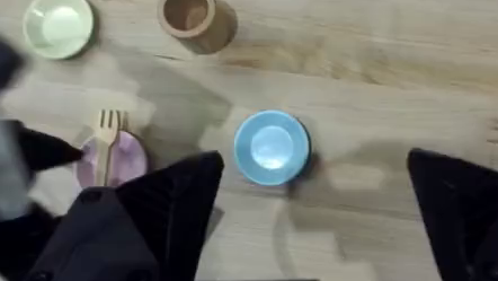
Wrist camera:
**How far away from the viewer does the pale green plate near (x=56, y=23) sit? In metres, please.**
About 0.460 metres

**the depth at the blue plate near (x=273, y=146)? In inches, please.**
About 17.0 inches

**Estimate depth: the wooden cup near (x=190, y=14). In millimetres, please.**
About 429 millimetres

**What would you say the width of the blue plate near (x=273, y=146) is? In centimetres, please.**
About 8.1 centimetres

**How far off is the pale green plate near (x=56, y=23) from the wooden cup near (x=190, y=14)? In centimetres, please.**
About 16.3 centimetres

